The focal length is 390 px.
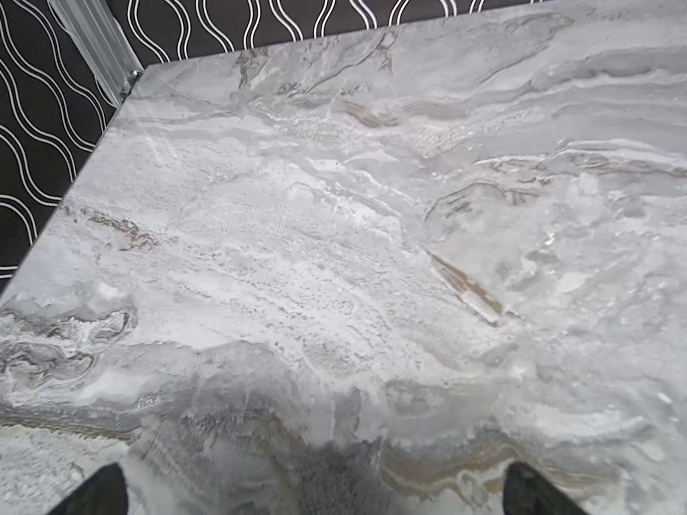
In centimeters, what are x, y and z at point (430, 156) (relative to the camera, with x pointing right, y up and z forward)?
(5.6, 6.2, 26.5)

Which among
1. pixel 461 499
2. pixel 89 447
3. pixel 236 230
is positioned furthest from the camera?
pixel 236 230

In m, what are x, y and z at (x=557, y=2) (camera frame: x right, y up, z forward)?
(0.190, 0.213, 0.369)

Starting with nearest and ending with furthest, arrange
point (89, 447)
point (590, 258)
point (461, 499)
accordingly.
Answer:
point (461, 499)
point (89, 447)
point (590, 258)

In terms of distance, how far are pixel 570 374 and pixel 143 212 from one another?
27.1 centimetres

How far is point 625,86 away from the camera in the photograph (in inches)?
11.08

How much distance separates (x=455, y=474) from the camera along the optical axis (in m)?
0.15

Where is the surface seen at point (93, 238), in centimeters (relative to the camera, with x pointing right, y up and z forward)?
(-17.6, 1.3, 26.2)

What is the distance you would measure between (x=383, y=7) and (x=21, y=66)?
13.86 inches

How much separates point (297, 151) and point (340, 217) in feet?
0.25

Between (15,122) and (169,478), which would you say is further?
(15,122)

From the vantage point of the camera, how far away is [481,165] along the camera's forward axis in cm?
25.3

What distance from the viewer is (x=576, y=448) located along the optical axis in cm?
15.1

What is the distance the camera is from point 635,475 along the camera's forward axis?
0.14 metres

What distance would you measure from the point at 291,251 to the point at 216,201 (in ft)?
0.25

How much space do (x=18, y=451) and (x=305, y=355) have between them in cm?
14.5

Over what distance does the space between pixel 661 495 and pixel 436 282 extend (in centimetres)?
11.1

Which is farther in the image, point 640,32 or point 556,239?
point 640,32

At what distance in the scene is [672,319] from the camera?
17.8cm

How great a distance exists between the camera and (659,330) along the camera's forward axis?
0.18 metres

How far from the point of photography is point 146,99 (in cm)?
37.5

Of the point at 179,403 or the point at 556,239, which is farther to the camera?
the point at 556,239

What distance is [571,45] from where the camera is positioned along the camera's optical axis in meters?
0.32
